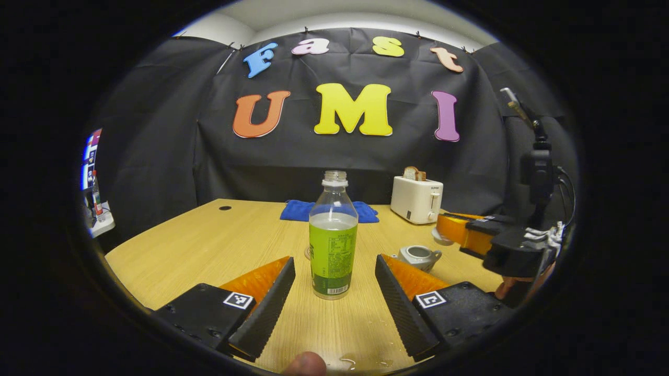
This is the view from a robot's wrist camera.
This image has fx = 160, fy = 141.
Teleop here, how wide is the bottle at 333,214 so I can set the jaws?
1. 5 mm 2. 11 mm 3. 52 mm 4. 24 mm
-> 3.
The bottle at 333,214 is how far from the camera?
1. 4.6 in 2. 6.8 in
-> 2.
